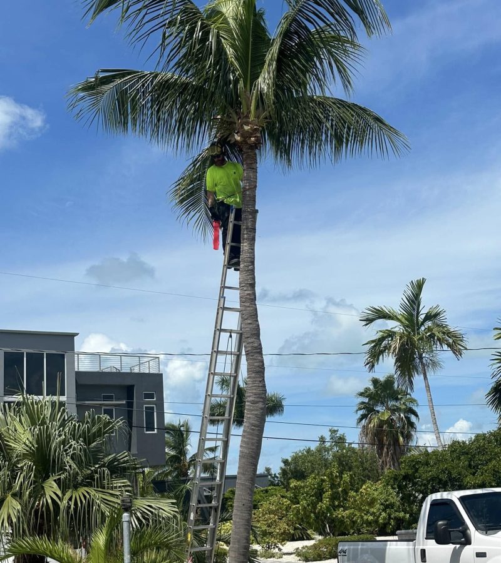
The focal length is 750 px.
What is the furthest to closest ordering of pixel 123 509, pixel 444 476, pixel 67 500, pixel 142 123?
pixel 444 476
pixel 142 123
pixel 67 500
pixel 123 509

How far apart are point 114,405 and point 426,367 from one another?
1696 centimetres

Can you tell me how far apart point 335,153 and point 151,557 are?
7295 millimetres

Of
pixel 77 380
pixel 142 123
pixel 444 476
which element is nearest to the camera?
pixel 142 123

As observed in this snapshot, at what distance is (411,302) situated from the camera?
30.9 meters

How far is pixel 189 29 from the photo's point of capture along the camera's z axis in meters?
11.1

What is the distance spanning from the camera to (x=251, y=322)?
1038 cm

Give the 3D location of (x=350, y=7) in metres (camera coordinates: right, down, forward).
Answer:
(1.49, -4.10, 11.24)

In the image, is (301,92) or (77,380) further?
(77,380)

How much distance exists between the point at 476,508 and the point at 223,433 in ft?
12.2

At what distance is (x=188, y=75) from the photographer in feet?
38.0

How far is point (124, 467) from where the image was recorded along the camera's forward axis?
11.0 meters

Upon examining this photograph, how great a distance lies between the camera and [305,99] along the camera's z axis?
1148 cm

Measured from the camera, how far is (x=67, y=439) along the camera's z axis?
10461 millimetres

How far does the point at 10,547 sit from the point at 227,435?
3.41m

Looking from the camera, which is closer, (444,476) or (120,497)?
(120,497)

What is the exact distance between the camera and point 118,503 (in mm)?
9977

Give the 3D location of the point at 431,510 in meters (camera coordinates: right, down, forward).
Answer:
(2.30, 2.92, 9.59)

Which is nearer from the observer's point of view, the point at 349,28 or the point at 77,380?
the point at 349,28

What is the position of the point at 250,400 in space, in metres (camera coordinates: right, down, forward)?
(0.00, 1.59, 10.01)

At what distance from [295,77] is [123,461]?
629cm

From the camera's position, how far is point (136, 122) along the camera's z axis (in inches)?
484

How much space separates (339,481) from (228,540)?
18.2 meters
